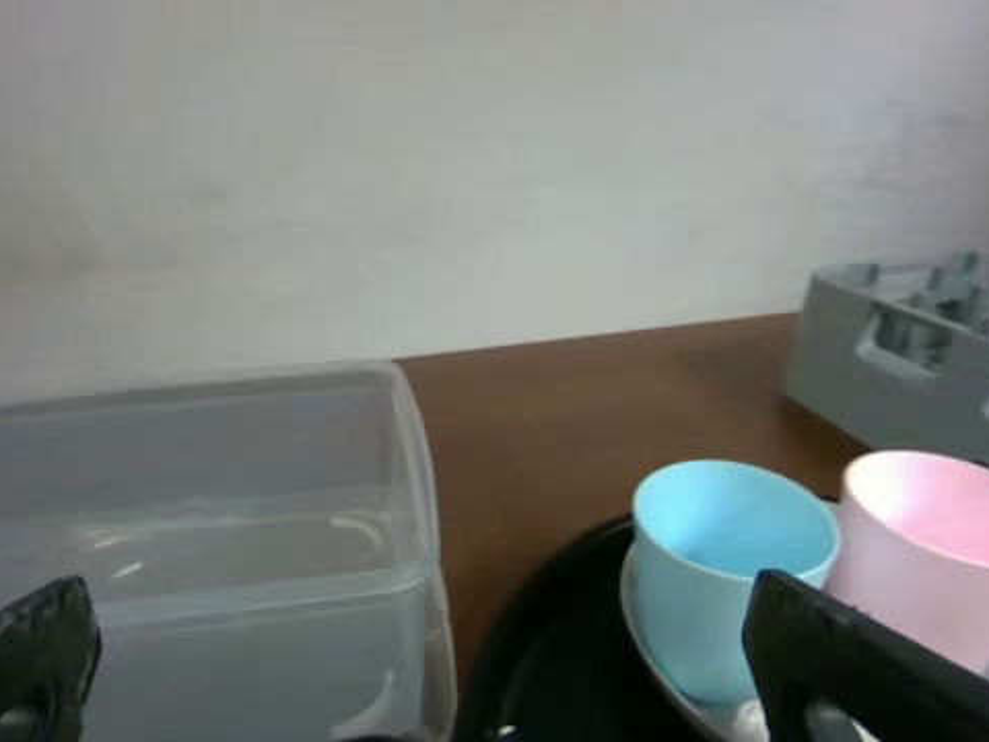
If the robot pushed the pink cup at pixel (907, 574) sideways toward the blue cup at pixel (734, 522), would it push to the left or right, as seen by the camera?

Left.

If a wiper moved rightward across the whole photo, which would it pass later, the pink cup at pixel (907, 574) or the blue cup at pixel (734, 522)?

The pink cup.

